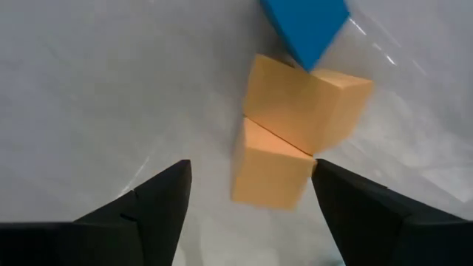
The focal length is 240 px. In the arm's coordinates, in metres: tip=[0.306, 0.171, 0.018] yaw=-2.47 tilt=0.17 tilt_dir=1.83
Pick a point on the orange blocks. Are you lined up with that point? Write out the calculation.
Orange blocks: at (295, 140)
Where the gripper would land: (258, 172)
Offset right in the picture ≈ 0.016 m
Offset up in the picture ≈ 0.013 m
Picture right, in the arm's axes = (cos(yaw), sin(yaw)) = (cos(-2.47), sin(-2.47)) = (-0.783, -0.622)
Picture up, in the arm's axes = (-sin(yaw), cos(yaw)) = (0.622, -0.783)
Move = offset right * picture right + offset up * picture up = 0.016 * (-0.783, -0.622) + 0.013 * (0.622, -0.783) = (-0.004, -0.020) m
Goal = tip + move = (0.306, 0.171) + (-0.004, -0.020) = (0.302, 0.151) m
Length of the move = sqrt((-0.004)^2 + (-0.020)^2) = 0.02040 m
Lined up (within 0.02 m)? 0.02040 >= 0.02, so no
